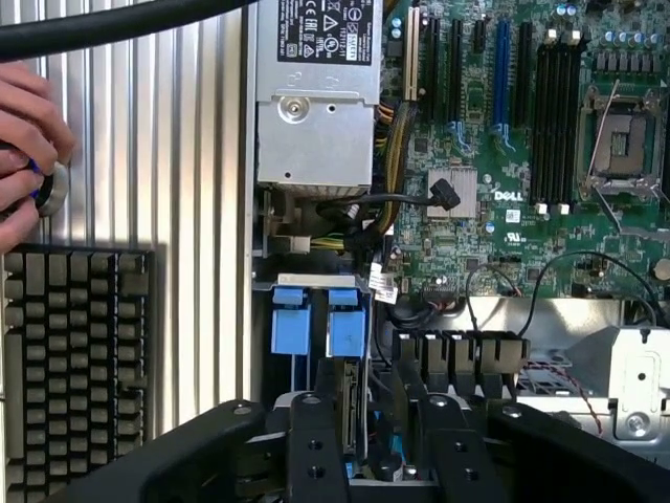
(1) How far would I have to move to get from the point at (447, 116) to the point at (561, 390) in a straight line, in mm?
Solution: About 247 mm
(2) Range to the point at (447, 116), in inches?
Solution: About 14.5 in
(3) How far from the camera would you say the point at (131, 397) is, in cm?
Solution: About 36.8 cm
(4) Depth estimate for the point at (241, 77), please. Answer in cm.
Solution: About 38.6 cm
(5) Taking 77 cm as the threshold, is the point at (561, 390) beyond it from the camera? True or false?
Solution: False
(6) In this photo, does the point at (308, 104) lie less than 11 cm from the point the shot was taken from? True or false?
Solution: False
